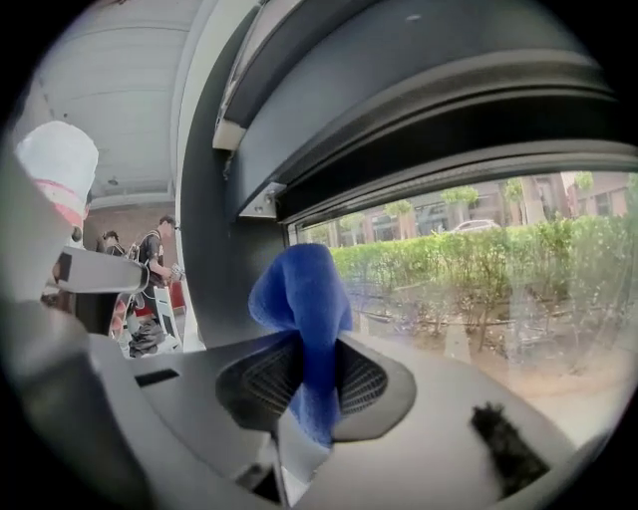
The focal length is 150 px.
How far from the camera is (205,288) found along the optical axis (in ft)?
0.394

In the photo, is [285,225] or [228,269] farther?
[285,225]

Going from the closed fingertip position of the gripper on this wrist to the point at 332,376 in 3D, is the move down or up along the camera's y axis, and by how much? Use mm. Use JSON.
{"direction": "down", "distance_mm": 27}

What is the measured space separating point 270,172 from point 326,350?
10.5 centimetres

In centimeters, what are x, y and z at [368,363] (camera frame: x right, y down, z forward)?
(2.4, 5.4, 6.4)

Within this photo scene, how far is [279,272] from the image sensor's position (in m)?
0.105

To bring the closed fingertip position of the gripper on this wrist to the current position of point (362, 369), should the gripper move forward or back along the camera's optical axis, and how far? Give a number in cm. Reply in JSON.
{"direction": "back", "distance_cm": 3.9}

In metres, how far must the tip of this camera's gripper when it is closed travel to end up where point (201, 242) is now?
0.121

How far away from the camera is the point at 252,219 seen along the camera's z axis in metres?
0.147

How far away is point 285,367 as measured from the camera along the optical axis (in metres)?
0.077

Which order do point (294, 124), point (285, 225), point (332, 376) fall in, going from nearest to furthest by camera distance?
point (294, 124) < point (332, 376) < point (285, 225)

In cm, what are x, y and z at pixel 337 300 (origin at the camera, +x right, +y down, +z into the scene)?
(1.1, 3.0, 9.6)

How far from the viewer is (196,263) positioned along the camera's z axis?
115 millimetres

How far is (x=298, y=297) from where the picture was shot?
0.310 ft

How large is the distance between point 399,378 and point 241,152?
0.170m

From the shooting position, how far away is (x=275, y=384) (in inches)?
2.67

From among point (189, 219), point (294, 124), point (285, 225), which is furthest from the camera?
point (285, 225)

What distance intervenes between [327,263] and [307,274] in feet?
0.052

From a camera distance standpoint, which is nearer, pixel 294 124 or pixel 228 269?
pixel 294 124

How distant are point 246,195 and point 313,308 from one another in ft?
0.282

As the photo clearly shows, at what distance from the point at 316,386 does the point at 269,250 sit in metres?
0.136

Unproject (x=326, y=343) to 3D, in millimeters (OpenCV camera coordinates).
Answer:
(4, 53, 83)

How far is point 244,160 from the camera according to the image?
9.3 cm

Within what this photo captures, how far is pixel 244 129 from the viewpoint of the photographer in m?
0.096

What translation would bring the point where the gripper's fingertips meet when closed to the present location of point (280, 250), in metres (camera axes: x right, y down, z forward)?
(-0.040, -0.059, 0.066)

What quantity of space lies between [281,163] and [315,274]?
6.7 centimetres

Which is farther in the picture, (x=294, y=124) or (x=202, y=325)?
(x=202, y=325)
